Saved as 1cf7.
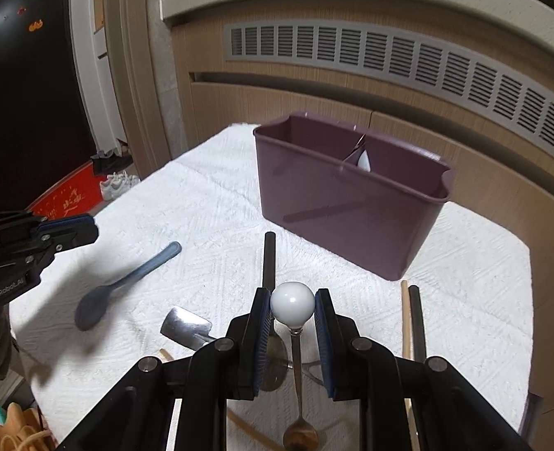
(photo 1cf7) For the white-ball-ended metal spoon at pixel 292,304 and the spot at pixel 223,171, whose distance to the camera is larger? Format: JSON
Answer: {"value": "spot at pixel 223,171"}
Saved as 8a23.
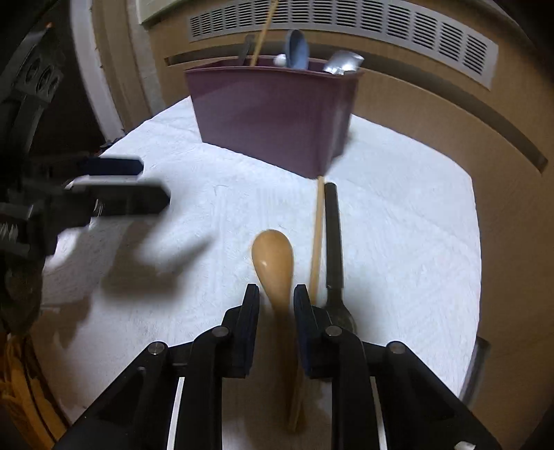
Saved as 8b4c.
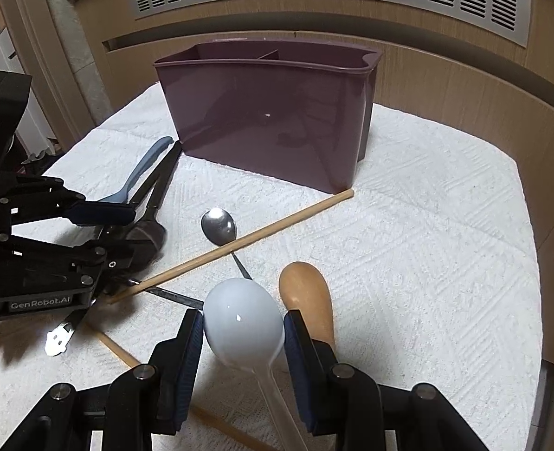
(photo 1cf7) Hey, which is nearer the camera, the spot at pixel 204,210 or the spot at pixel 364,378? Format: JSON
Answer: {"value": "spot at pixel 364,378"}
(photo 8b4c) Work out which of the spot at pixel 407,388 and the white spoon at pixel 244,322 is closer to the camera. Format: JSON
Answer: {"value": "white spoon at pixel 244,322"}
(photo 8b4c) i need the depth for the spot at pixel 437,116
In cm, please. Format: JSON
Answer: {"value_cm": 30.3}
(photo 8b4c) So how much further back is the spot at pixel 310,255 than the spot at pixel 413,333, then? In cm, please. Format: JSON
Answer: {"value_cm": 4.3}
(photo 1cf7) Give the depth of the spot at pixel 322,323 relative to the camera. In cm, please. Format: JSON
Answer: {"value_cm": 9.2}
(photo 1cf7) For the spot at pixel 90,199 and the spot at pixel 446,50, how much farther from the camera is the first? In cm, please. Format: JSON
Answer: {"value_cm": 102.5}
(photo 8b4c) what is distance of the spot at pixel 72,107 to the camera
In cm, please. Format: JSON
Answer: {"value_cm": 48.6}
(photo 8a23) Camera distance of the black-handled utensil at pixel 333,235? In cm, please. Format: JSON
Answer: {"value_cm": 16.4}
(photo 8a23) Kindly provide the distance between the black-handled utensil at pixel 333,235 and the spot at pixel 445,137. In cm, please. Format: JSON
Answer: {"value_cm": 25.9}
